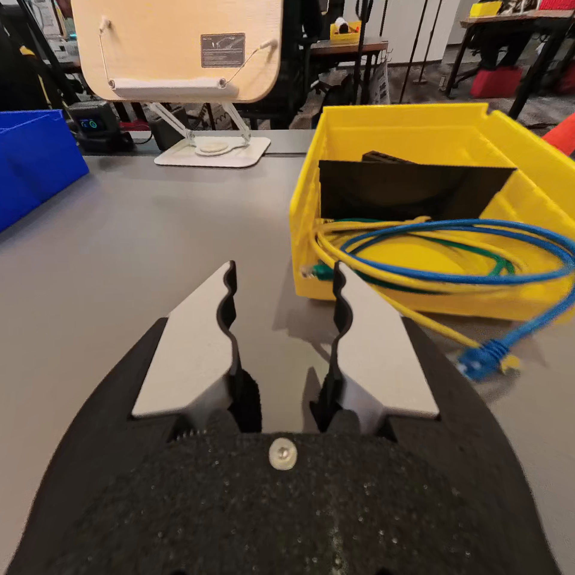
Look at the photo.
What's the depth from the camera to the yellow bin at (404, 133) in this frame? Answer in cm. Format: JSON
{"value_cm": 35}
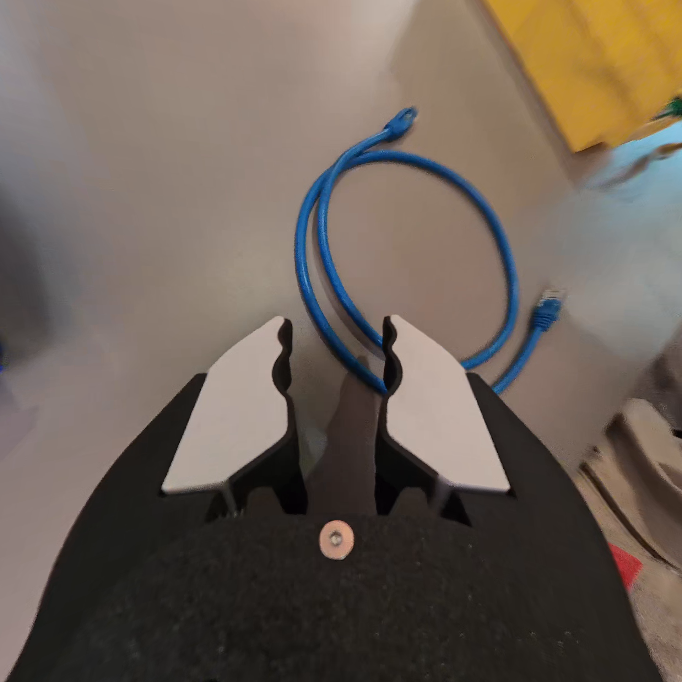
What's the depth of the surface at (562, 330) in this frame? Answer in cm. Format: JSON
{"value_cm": 23}
